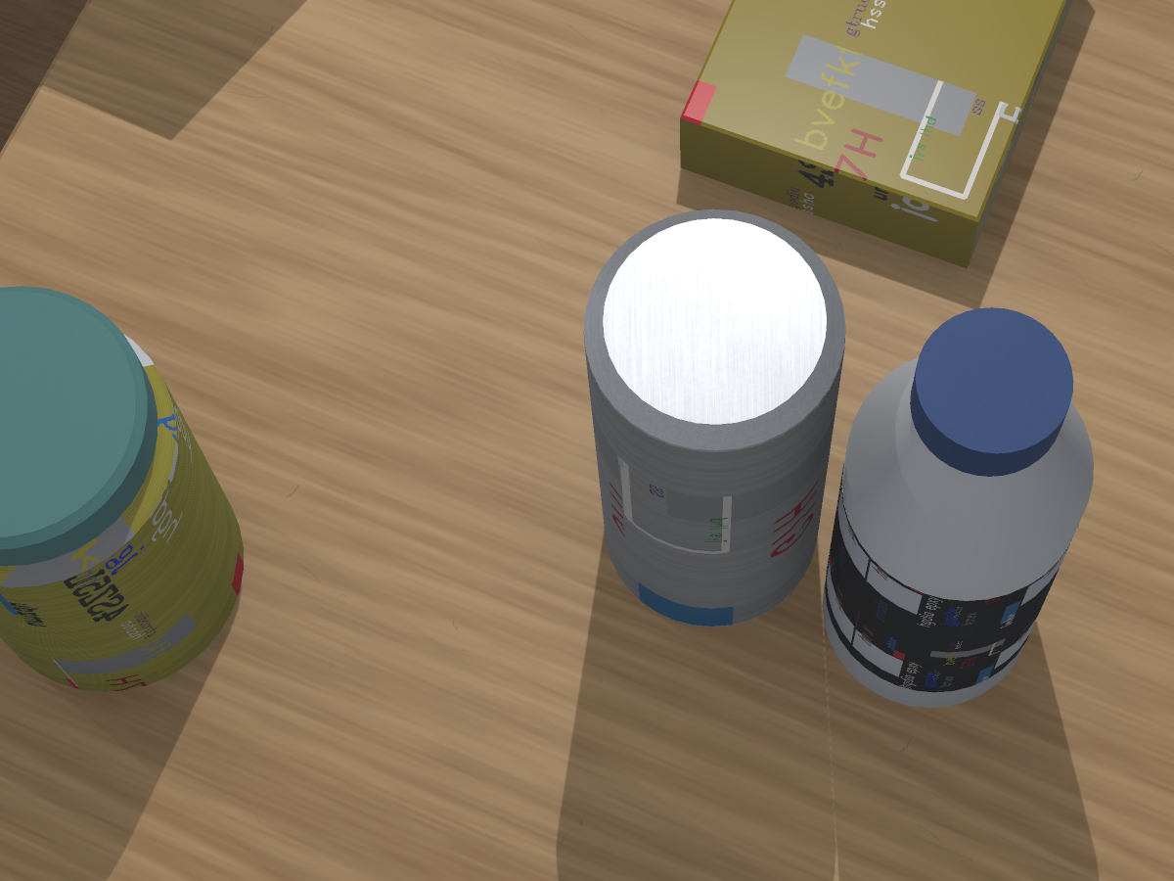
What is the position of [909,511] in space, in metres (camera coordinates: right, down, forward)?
(0.065, 0.014, 0.507)

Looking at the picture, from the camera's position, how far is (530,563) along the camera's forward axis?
630 millimetres

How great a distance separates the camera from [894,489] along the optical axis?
1.666 ft

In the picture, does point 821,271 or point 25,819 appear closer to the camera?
point 821,271

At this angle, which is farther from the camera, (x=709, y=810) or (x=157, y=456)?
(x=709, y=810)

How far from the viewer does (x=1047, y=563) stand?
0.52 metres

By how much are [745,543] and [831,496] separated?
0.259ft

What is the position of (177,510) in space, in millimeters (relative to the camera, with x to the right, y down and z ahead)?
(-90, 15, 555)

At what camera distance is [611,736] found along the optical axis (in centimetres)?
61.4

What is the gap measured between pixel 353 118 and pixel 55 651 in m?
0.17

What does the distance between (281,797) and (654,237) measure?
185 mm

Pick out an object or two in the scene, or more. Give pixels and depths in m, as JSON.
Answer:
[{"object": "bottle", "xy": [956, 510], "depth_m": 0.500}]

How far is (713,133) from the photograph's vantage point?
640mm

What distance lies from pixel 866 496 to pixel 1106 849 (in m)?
0.14

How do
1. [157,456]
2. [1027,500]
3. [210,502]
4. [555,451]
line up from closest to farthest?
[1027,500]
[157,456]
[210,502]
[555,451]

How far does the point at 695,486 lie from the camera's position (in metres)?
0.52

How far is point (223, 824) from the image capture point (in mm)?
610

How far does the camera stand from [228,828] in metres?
0.61
